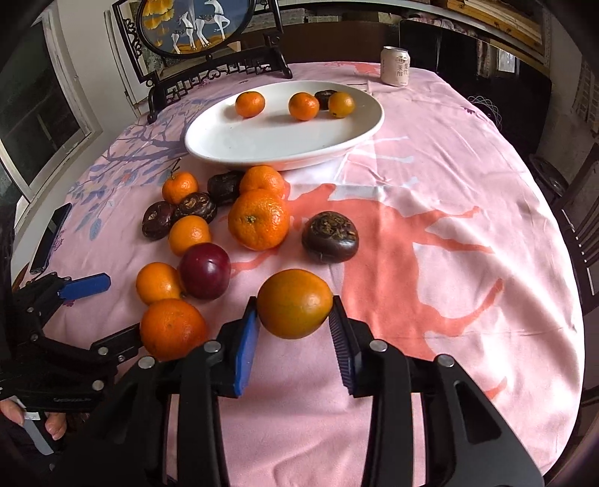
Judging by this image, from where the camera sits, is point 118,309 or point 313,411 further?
point 118,309

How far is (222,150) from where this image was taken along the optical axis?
10.23 inches

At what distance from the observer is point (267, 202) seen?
0.519ft

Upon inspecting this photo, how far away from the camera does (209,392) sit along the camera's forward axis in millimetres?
54

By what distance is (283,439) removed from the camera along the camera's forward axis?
0.09 metres

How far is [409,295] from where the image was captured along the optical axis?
0.14 meters

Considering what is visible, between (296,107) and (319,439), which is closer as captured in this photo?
(319,439)

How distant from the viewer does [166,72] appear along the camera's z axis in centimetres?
102.6

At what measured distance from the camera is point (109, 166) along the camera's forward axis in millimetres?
355

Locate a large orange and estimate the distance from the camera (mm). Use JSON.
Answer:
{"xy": [172, 328], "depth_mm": 113}

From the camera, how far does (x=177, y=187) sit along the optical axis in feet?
0.67

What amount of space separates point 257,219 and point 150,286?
92mm

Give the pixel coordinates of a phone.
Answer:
(51,238)

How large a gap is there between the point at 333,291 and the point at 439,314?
0.08 m

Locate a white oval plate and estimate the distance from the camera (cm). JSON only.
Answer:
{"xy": [262, 142], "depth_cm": 26.1}

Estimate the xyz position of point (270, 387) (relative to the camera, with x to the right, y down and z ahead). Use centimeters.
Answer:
(-1.5, 8.5, 11.7)

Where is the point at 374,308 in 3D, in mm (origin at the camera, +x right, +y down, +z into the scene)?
(51, 41, 140)

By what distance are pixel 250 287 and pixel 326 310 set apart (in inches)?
2.87

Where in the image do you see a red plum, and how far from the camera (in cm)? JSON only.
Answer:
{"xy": [204, 270], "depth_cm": 13.9}

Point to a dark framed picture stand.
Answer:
(210, 49)

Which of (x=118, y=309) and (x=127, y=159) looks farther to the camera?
(x=127, y=159)

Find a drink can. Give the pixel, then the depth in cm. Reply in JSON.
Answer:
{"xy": [395, 66], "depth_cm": 33.9}

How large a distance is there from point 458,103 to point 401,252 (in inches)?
15.24
